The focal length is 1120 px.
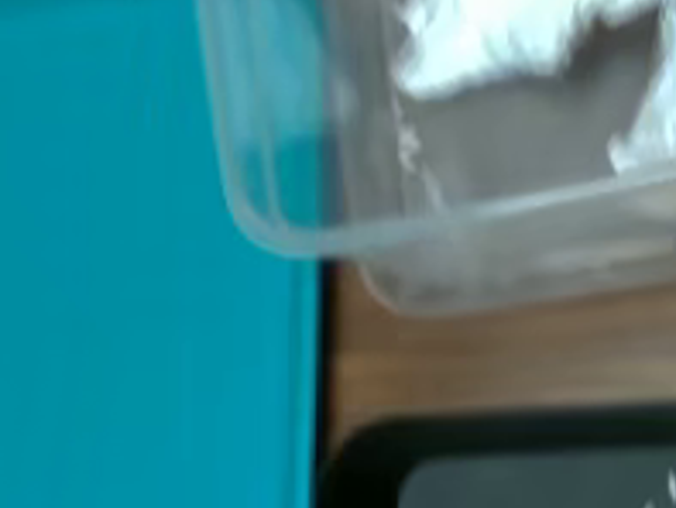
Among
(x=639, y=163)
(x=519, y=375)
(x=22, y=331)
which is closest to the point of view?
(x=639, y=163)

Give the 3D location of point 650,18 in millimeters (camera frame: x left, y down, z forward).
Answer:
(-98, -74, 341)

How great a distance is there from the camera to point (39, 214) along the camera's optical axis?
1.444ft

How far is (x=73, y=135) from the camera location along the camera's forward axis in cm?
44.2

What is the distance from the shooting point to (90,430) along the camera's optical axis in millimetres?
410

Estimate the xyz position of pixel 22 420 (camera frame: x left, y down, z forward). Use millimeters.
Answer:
(109, 60, 423)

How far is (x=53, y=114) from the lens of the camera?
44.8cm

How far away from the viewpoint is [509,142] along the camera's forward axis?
1.184 ft

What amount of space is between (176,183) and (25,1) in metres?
0.105

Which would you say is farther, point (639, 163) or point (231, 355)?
point (231, 355)

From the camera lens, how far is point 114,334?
1.360 ft

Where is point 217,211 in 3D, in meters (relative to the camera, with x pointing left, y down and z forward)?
(0.040, -0.015, 0.408)

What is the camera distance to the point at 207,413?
39.1 centimetres

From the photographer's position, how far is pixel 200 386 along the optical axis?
1.296 ft

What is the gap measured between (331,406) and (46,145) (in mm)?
155

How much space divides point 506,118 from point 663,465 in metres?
0.123

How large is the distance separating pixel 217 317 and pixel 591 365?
13.3cm

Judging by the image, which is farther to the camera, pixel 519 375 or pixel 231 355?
pixel 231 355

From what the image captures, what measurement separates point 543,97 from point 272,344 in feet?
0.403

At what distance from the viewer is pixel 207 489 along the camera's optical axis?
38.5cm

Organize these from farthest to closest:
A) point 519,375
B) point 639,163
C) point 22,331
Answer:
point 22,331, point 519,375, point 639,163

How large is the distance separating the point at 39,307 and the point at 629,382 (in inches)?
8.61
